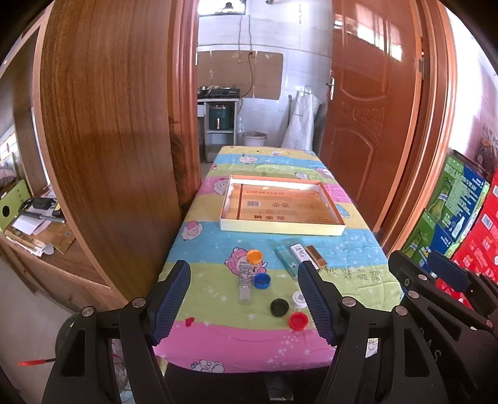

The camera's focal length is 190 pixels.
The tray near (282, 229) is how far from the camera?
About 42.6 centimetres
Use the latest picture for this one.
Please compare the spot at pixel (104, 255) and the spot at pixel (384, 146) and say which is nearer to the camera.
The spot at pixel (104, 255)
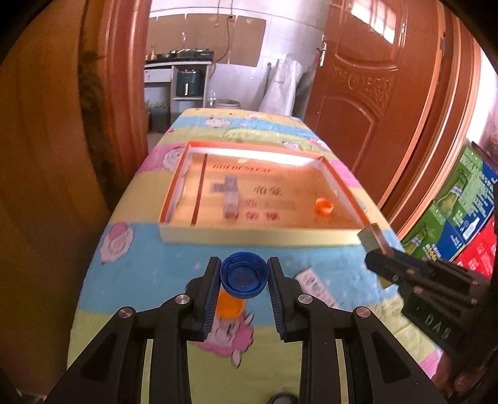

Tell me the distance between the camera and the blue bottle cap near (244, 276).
About 11.6 centimetres
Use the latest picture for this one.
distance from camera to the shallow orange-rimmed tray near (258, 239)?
About 22.6 centimetres
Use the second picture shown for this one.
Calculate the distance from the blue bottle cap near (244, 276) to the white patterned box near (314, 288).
About 11.7 centimetres
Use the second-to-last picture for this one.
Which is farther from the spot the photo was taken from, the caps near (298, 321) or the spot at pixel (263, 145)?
The spot at pixel (263, 145)
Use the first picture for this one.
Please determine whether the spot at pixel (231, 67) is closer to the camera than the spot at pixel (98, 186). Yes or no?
No
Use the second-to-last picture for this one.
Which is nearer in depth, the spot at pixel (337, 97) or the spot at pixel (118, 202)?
The spot at pixel (118, 202)
